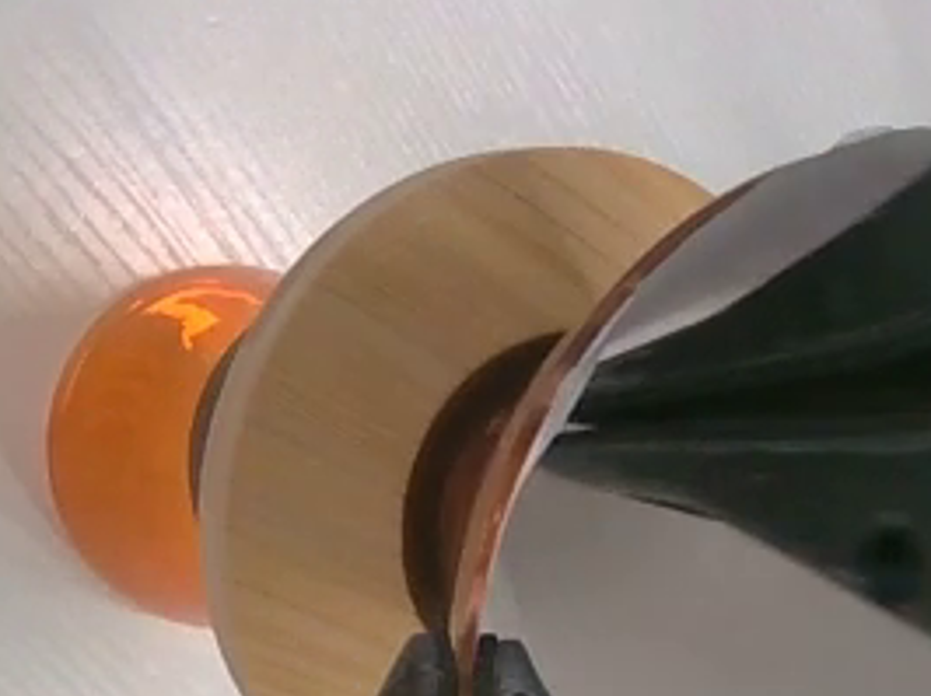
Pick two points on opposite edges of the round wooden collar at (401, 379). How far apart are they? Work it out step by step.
Physical size ≈ 9.8 cm
Endpoints: (221, 651), (556, 147)
Size in pixels = sqrt((556 - 221)^2 + (651 - 147)^2) = 605 px
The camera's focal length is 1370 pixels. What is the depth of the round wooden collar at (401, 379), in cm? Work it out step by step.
Distance = focal length * physical size / size in pixels = 1370 * 9.8 / 605 = 22.2 cm
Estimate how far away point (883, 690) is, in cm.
19.8
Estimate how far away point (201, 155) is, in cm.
33.9
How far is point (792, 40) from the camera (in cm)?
44.2
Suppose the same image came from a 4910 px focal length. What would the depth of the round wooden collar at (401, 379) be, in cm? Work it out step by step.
Distance = focal length * physical size / size in pixels = 4910 * 9.8 / 605 = 79.5 cm
